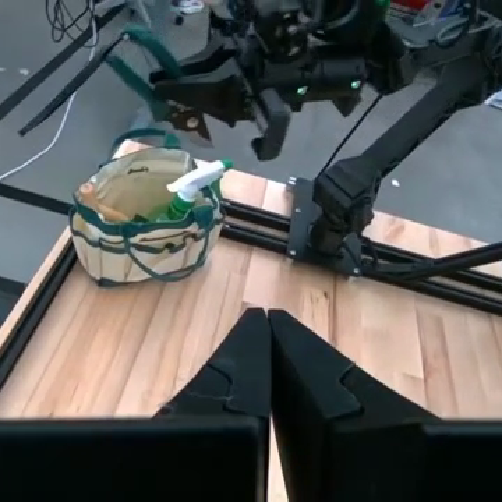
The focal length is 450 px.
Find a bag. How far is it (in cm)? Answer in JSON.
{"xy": [131, 251], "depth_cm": 56.1}
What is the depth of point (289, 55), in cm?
40.6
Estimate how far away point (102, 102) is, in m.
2.476
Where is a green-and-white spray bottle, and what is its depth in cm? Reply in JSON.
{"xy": [202, 176], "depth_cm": 59.0}
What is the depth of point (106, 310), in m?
0.612
